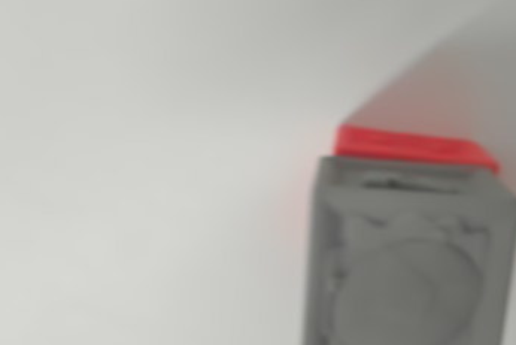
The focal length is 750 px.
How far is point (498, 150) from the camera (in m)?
0.29
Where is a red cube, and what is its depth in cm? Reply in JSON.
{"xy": [418, 147], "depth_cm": 27.4}
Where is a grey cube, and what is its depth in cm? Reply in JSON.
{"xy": [410, 277], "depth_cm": 19.7}
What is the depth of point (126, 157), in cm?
29.4
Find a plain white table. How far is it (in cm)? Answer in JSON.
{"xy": [58, 130], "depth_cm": 29.0}
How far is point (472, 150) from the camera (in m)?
0.28
